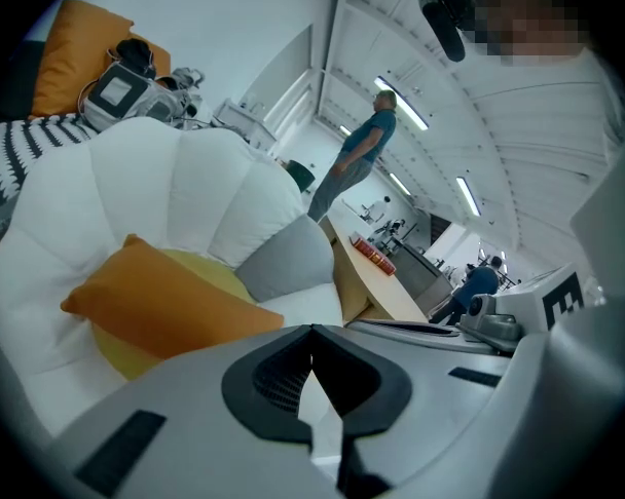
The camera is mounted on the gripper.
**What's the straight distance from the spot at (336, 103) over to the person at (356, 152)? Answer in meters. Roughly is fine.**
4.2 m.

**For my depth test, please say which of the spot at (279, 216) and the spot at (420, 260) is the farther object.**
The spot at (420, 260).

**Which object has the greater depth, the person at (356, 152) or the spot at (423, 235)?**
The spot at (423, 235).

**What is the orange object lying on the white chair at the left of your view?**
It's an orange cushion.

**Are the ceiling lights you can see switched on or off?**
The ceiling lights are switched on.

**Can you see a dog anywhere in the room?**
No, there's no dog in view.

